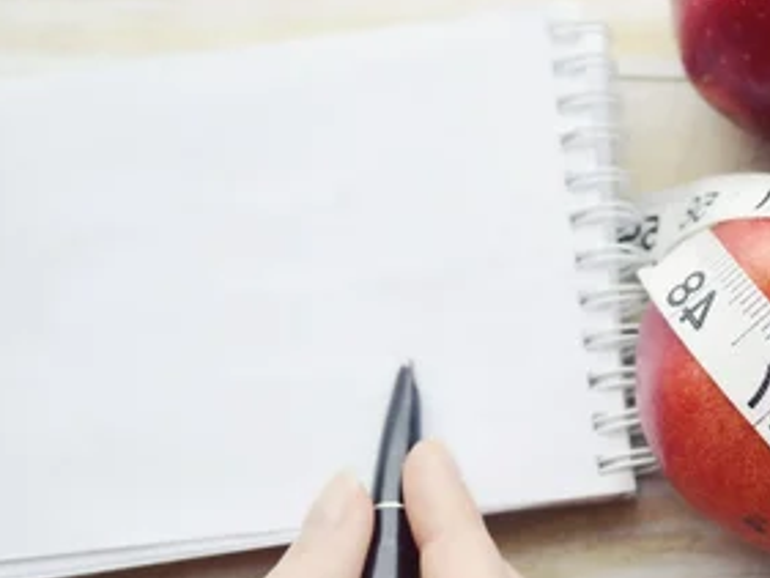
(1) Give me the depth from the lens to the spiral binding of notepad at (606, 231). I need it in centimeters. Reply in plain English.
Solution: The spiral binding of notepad at (606, 231) lies at roughly 42.1 cm from the camera.
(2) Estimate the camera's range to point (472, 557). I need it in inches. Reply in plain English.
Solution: The distance from the camera to point (472, 557) is 14.7 in.
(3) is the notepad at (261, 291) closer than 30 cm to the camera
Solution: No.
